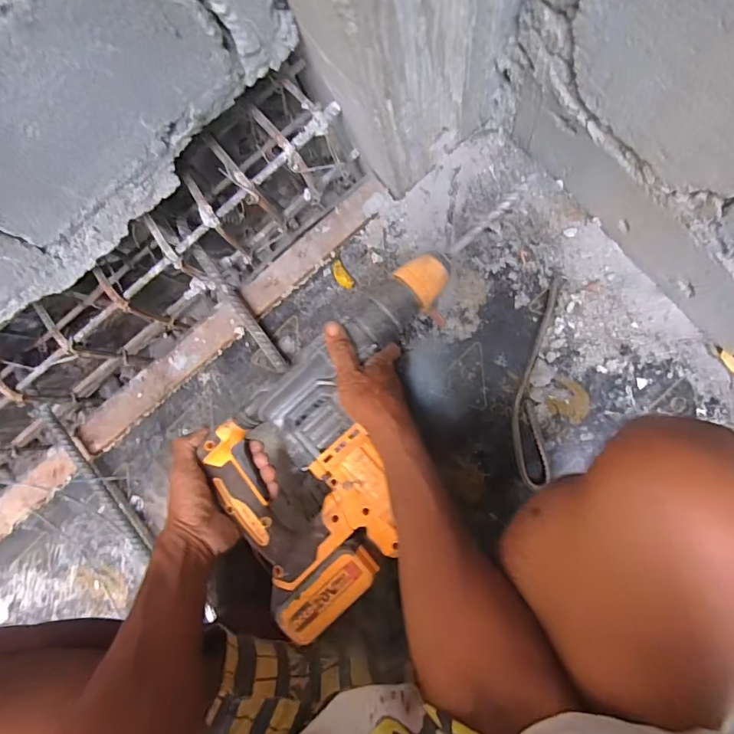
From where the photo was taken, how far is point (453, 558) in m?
0.341

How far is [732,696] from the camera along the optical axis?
25.8 cm

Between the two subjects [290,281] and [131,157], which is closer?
[131,157]

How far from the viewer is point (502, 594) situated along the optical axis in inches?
12.58

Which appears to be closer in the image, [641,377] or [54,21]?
[54,21]

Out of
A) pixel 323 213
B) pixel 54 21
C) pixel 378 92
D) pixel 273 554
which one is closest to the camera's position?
pixel 54 21

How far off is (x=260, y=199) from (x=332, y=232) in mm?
112

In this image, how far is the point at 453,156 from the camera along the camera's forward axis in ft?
2.064

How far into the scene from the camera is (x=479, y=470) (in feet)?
2.003

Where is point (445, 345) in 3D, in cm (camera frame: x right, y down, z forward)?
(10.8, -3.0, 62.2)

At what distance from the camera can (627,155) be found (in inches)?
18.31

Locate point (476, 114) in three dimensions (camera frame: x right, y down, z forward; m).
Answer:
(0.148, -0.339, 0.609)

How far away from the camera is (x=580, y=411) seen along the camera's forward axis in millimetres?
592

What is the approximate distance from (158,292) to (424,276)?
0.703 m

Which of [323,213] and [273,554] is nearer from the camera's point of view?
[273,554]

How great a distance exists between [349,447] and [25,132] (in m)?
0.407

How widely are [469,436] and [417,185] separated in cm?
35.7

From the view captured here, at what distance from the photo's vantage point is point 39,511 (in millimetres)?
708

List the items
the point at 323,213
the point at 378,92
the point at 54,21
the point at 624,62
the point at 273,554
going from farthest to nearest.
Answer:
the point at 323,213 → the point at 273,554 → the point at 378,92 → the point at 624,62 → the point at 54,21

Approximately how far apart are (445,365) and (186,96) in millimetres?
429

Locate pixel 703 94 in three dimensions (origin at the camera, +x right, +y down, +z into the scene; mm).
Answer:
(259, -209, 349)

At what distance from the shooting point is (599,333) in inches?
23.18

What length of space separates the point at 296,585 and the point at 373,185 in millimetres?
526
